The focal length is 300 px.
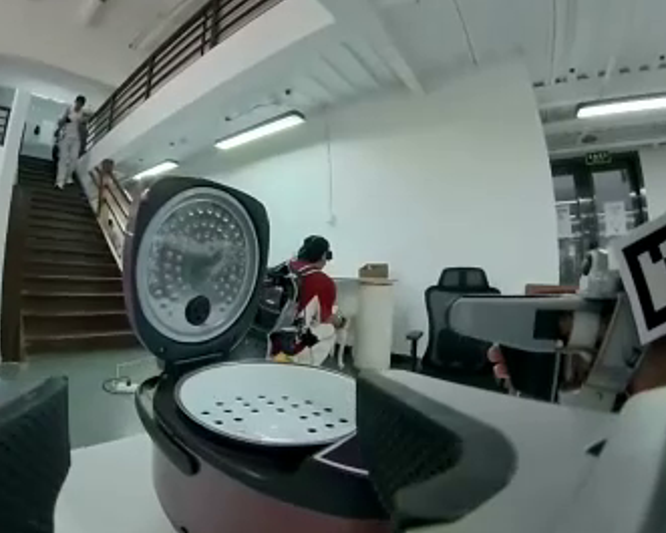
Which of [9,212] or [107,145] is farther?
[107,145]

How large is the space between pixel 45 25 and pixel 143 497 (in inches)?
269.81

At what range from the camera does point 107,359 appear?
1861 millimetres

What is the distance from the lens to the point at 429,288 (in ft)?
7.642

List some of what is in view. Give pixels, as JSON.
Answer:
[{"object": "cooker", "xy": [274, 513]}]

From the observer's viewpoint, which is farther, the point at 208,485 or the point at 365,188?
the point at 365,188

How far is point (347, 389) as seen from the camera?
43.3 centimetres

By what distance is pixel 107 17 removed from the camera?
10.893ft

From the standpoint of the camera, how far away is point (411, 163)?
9.160 ft

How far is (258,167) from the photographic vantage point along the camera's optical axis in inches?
138.24

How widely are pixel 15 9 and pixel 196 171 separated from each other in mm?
4678

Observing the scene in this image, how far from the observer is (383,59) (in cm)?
243.9

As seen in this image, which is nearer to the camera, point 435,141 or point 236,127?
point 435,141

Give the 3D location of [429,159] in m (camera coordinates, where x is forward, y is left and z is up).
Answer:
(2.718, -0.889, 0.911)

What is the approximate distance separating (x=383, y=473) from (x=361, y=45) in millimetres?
2846

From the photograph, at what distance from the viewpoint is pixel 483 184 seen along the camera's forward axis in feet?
8.318

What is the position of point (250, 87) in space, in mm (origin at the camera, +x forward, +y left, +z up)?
(2298, 622, 1556)

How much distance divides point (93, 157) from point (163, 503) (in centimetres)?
520.5
